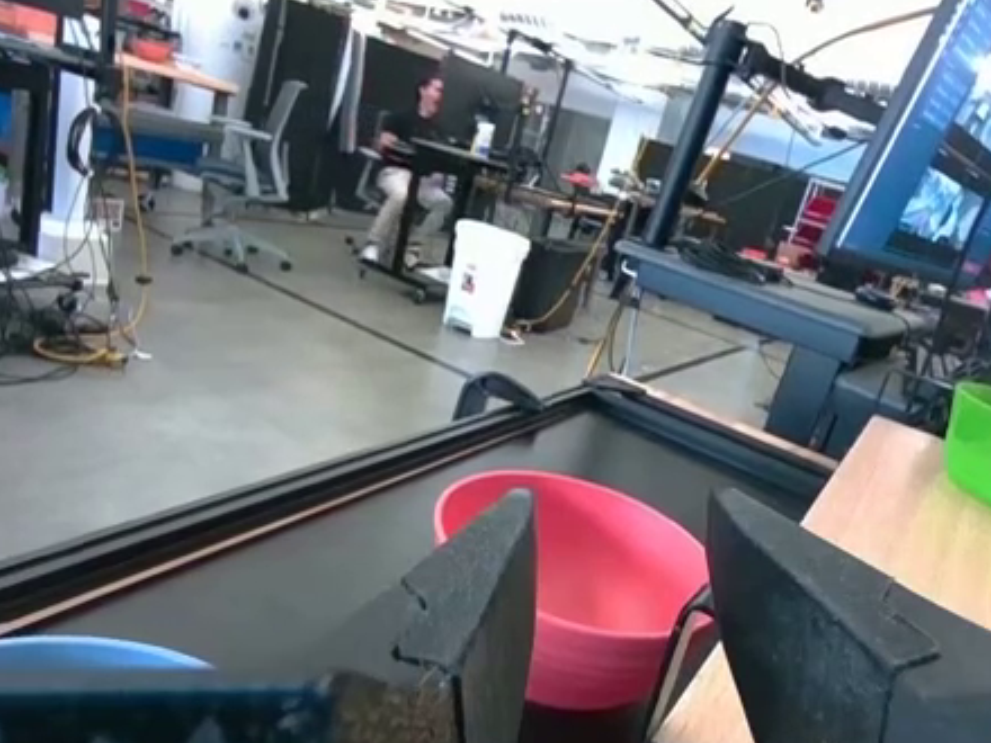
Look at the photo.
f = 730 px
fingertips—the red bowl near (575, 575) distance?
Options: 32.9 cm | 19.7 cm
32.9 cm
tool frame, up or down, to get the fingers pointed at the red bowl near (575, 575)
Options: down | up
down
